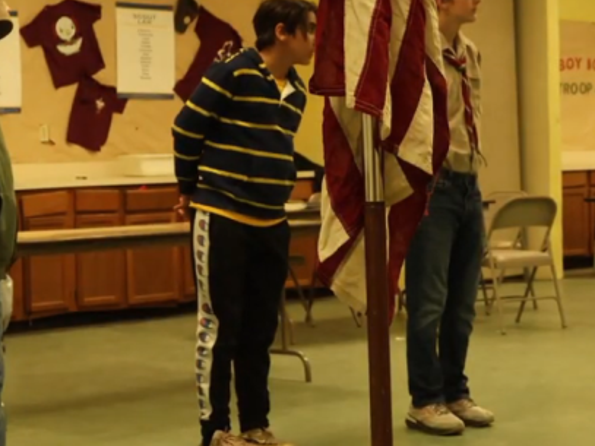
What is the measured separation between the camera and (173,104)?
37.0 feet

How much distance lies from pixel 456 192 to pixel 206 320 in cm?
113

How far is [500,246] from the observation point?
33.3 feet

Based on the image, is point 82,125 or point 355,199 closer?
point 355,199

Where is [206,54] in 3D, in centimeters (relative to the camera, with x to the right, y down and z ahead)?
(-67, -125, 1129)

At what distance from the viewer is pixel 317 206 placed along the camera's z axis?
28.1 feet

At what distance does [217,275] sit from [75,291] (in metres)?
5.16

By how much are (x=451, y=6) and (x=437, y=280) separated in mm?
1007

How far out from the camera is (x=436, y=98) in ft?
8.18

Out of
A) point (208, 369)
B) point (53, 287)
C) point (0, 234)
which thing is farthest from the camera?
point (53, 287)

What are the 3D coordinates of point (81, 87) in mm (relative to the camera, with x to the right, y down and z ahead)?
(-1490, -948, 10685)

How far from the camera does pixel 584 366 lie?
7.22m

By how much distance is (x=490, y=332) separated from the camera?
8.68 meters

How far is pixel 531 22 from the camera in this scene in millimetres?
12005

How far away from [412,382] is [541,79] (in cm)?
676

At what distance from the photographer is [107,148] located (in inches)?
428

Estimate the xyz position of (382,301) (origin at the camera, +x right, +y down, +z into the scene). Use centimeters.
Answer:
(13, 12, 232)

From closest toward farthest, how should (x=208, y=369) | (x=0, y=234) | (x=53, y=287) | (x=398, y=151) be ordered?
1. (x=398, y=151)
2. (x=0, y=234)
3. (x=208, y=369)
4. (x=53, y=287)

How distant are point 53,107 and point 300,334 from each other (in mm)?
2782

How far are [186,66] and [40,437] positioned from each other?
567 cm

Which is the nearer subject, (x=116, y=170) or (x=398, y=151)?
(x=398, y=151)

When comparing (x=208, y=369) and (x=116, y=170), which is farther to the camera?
(x=116, y=170)

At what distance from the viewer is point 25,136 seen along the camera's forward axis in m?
10.4
